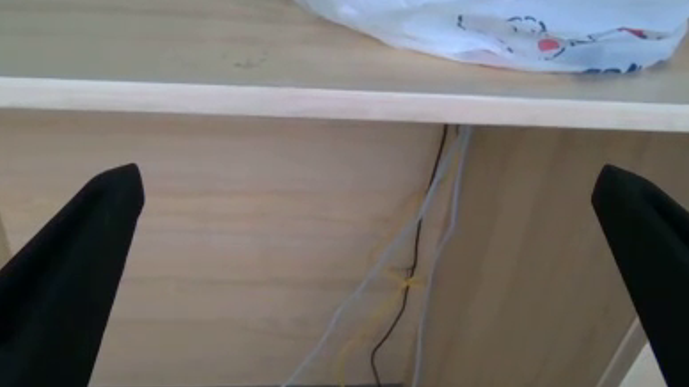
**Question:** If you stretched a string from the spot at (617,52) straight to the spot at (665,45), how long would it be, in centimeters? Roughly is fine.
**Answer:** 3 cm

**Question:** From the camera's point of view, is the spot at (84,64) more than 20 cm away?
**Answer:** yes

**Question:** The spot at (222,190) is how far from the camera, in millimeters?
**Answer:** 903 mm

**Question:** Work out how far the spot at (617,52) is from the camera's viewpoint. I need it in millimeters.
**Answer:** 378 mm

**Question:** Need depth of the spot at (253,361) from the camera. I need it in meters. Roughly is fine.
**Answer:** 1.18 m

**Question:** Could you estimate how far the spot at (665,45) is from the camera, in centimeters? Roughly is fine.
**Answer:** 38 cm

